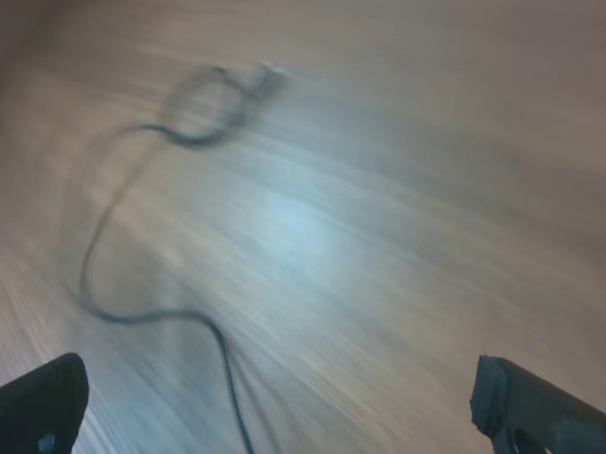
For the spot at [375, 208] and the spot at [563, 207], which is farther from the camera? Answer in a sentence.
Ranking the spot at [375, 208] and the spot at [563, 207] by depth, the farther comes out as the spot at [375, 208].
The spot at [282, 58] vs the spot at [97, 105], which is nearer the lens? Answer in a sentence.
In this photo, of the spot at [282, 58] and the spot at [97, 105], the one closer to the camera is the spot at [282, 58].
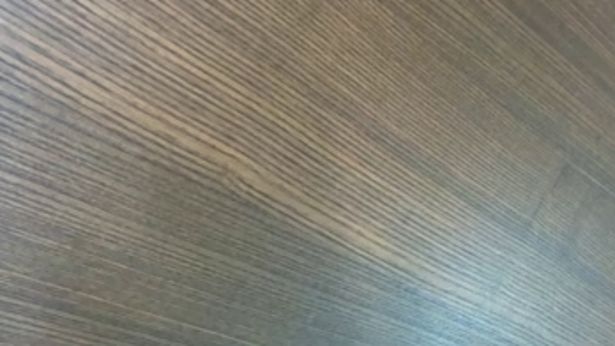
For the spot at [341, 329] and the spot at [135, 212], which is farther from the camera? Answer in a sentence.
Ranking the spot at [341, 329] and the spot at [135, 212] by depth, the farther comes out as the spot at [341, 329].
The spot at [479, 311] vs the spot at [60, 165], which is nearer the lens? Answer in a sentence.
In this photo, of the spot at [479, 311] and the spot at [60, 165], the one closer to the camera is the spot at [60, 165].
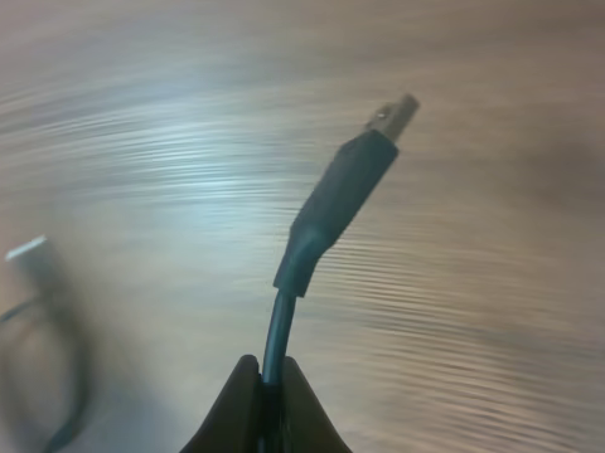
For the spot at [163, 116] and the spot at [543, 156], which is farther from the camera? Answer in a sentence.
Ranking the spot at [163, 116] and the spot at [543, 156] by depth, the farther comes out as the spot at [163, 116].
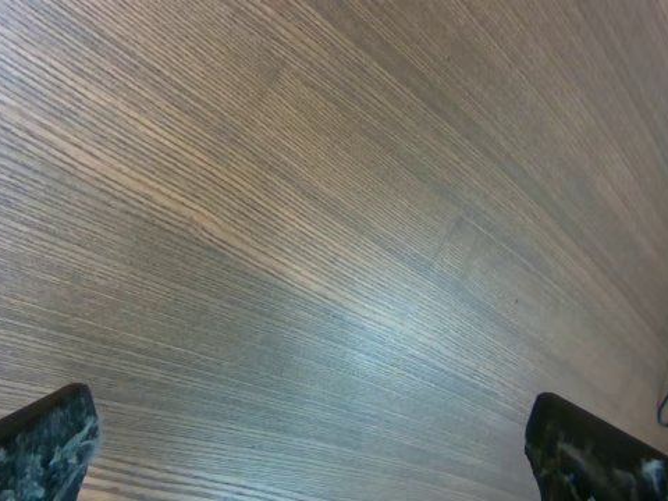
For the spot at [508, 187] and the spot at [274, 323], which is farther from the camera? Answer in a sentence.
Ranking the spot at [508, 187] and the spot at [274, 323] by depth, the farther comes out as the spot at [508, 187].
